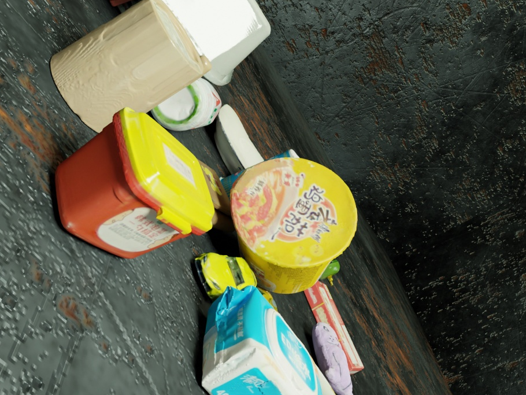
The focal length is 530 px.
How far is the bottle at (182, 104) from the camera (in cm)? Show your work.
Edge pixels: (162, 126), (217, 92)
Actual size ≈ 8.4 cm
Size in pixels = √((217 − 162)² + (126 − 92)²) = 65 px
Depth = focal length × actual size / size in pixels = 530 × 8.4 / 65 = 68.5 cm
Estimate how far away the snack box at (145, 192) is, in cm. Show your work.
Edge pixels: (113, 117), (212, 227)
Actual size ≈ 10.4 cm
Size in pixels = √((212 − 113)² + (227 − 117)²) = 148 px
Depth = focal length × actual size / size in pixels = 530 × 10.4 / 148 = 37.2 cm
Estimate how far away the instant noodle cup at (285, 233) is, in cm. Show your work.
Edge pixels: (293, 158), (293, 293)
Actual size ≈ 15.6 cm
Size in pixels = 293 − 158 = 135 px
Depth = focal length × actual size / size in pixels = 530 × 15.6 / 135 = 61.2 cm
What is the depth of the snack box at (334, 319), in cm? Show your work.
Edge pixels: (312, 285), (353, 373)
Actual size ≈ 15.6 cm
Size in pixels = √((353 − 312)² + (373 − 285)²) = 97 px
Depth = focal length × actual size / size in pixels = 530 × 15.6 / 97 = 85.2 cm
